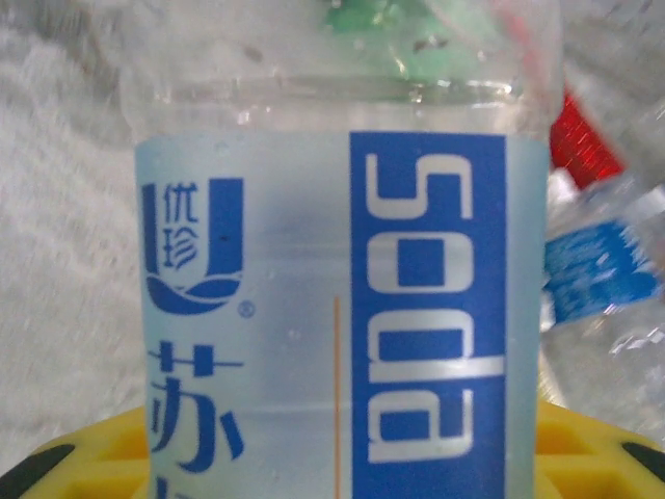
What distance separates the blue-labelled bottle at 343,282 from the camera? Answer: It's roughly 4.9 cm from the lens.
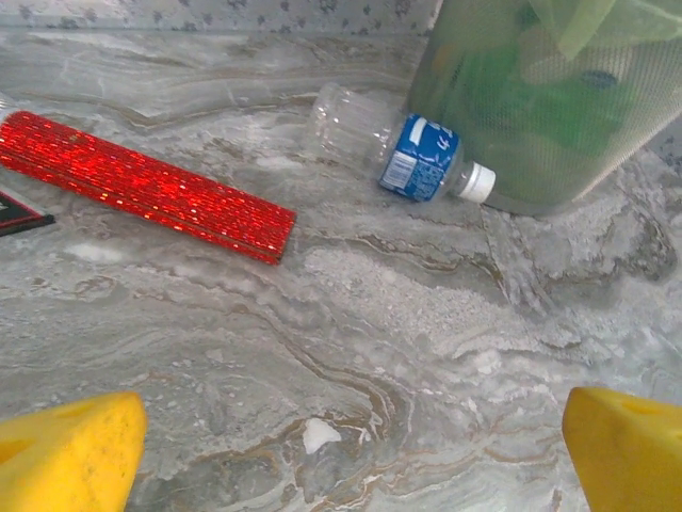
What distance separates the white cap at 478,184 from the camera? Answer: It's roughly 34.5 cm from the lens.
